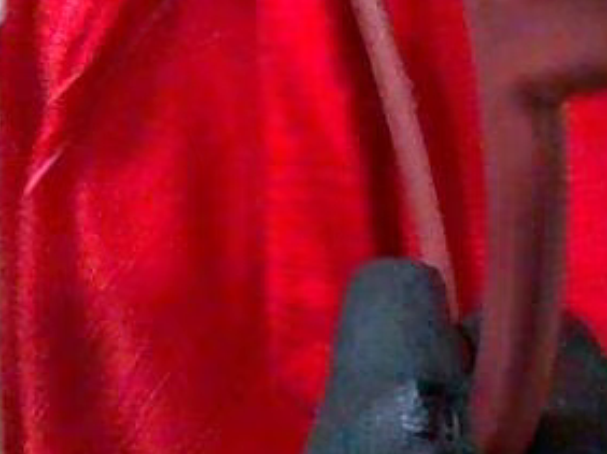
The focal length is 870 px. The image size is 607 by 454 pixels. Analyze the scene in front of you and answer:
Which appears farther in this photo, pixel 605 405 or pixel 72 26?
pixel 72 26

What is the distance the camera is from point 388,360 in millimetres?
69

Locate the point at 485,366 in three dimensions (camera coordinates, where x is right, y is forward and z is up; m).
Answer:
(0.014, 0.065, -0.011)

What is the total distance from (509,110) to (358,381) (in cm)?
2.4

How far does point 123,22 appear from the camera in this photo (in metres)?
0.152

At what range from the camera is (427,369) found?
0.222 ft

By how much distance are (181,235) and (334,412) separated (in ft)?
0.273

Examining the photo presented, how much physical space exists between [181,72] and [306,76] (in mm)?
35

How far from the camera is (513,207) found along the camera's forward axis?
59 mm

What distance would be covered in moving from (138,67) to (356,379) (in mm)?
97

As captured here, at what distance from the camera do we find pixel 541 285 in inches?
2.40

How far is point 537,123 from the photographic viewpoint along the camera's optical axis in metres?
0.060

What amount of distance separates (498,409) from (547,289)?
1.0 centimetres

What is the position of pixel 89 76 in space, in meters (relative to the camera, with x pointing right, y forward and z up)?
(-0.035, 0.151, 0.025)

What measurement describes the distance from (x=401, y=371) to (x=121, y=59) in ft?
0.330

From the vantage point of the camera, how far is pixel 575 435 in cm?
6.3

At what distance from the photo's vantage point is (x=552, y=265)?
6.1 centimetres

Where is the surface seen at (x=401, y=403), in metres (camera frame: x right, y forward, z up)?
(0.007, 0.064, -0.013)

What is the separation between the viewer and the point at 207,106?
0.491ft
